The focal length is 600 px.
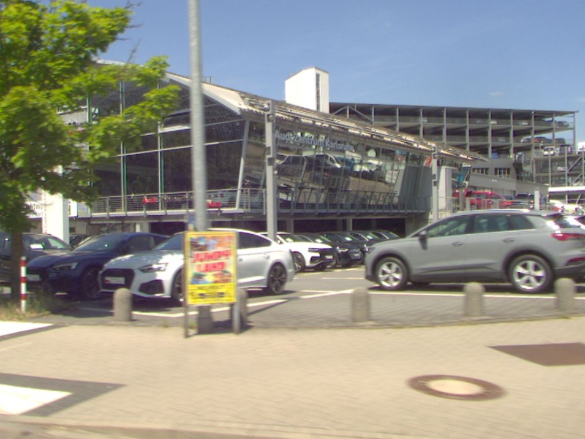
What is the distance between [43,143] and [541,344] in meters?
6.76

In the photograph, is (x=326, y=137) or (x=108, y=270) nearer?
(x=108, y=270)

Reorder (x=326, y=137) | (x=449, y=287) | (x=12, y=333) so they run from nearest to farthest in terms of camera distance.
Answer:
(x=12, y=333), (x=449, y=287), (x=326, y=137)

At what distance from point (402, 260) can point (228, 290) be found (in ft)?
22.8

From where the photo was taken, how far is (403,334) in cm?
780

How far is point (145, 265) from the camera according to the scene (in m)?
10.2

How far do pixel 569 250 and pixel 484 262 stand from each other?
4.84ft

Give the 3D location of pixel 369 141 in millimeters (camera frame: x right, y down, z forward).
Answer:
(4768, -4799, 39824)

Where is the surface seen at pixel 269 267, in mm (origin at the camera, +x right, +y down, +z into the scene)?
(-510, 963, 12605)

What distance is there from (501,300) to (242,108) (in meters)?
20.0

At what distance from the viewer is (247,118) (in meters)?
29.1

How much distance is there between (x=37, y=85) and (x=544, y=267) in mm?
9637

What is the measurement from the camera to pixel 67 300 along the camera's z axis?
11.8 meters

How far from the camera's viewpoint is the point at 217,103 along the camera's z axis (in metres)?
30.0

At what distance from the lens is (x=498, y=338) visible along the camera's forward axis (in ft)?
25.2

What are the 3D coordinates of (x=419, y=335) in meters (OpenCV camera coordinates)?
(1.54, 1.37, 7.75)

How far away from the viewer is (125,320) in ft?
26.7

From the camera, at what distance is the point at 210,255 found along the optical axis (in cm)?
733

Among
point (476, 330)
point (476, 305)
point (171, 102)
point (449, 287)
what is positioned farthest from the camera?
point (449, 287)

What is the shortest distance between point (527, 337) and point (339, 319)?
2.39 meters

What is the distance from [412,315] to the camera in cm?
935

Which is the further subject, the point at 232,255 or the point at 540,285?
the point at 540,285

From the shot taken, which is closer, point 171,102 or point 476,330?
point 476,330
